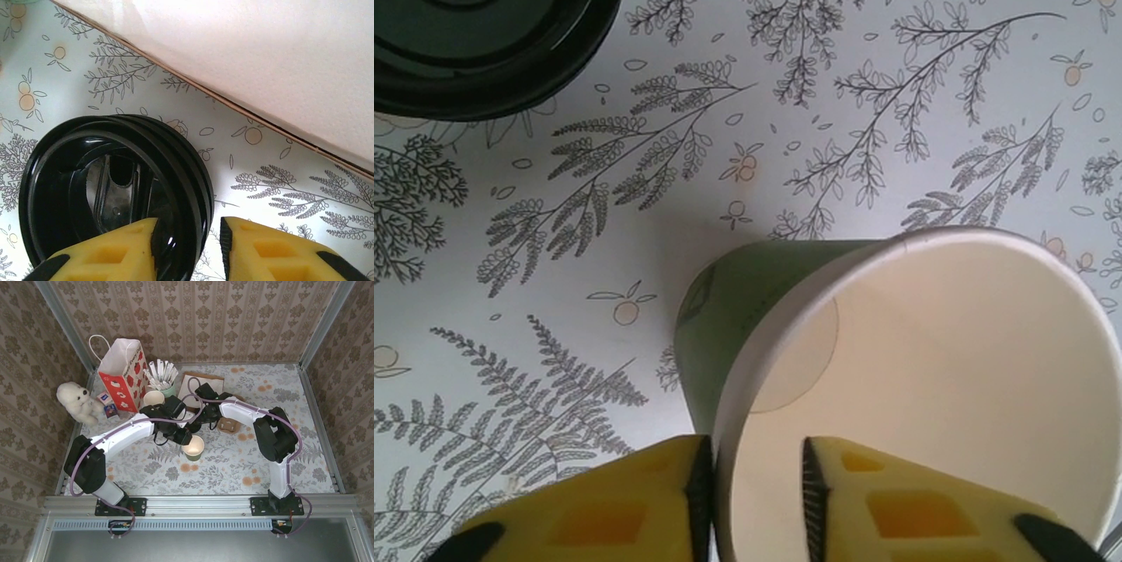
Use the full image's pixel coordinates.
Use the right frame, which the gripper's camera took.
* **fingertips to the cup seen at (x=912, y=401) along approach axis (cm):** 5
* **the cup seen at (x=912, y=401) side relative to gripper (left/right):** right
